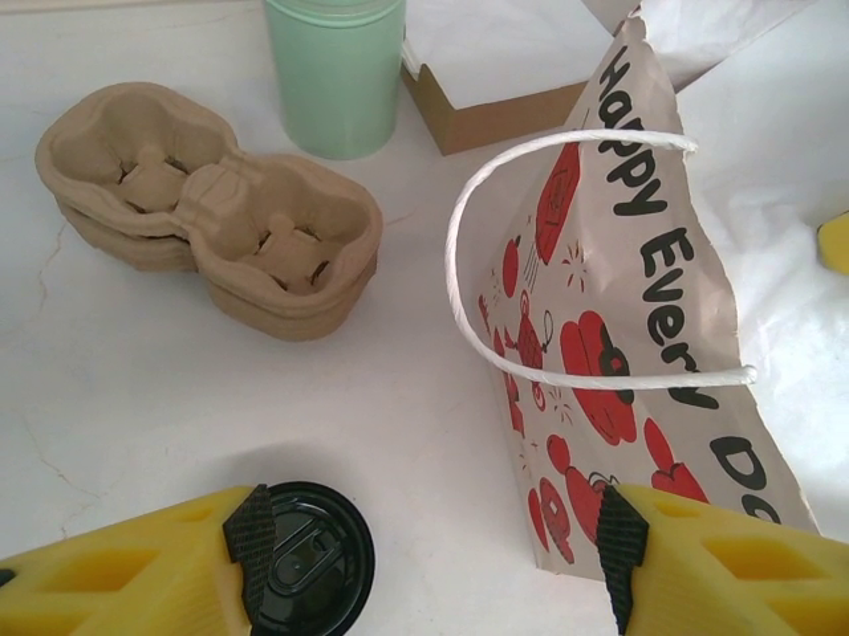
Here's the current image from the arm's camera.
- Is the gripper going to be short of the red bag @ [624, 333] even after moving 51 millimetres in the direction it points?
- Yes.
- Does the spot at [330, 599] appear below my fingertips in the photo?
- Yes.
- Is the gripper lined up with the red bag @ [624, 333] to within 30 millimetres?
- No.
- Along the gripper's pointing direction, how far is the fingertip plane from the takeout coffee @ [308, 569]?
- 13.8 centimetres.
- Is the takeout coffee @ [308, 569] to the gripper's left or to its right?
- Left.
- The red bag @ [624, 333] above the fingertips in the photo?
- Yes.
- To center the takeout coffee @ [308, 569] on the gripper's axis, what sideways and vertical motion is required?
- Left 7.0 centimetres, down 19.0 centimetres.
